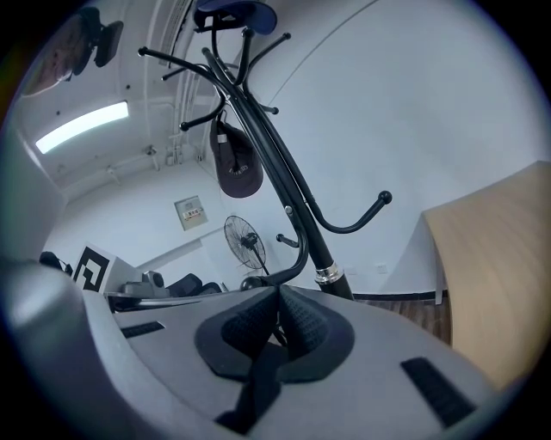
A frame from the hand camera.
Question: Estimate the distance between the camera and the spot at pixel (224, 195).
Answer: 96.4 inches

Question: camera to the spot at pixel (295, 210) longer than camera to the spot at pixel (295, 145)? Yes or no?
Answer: no

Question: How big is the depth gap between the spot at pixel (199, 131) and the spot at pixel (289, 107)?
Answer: 37.0 inches

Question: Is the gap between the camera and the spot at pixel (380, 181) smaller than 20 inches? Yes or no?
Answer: no

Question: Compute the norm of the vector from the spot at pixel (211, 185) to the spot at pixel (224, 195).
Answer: 15.9 inches

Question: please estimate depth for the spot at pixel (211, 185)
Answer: 98.1 inches

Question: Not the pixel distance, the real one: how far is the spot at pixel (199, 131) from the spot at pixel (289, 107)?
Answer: 74.5 inches

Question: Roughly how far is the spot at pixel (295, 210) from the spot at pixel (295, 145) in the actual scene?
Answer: 43.2 inches

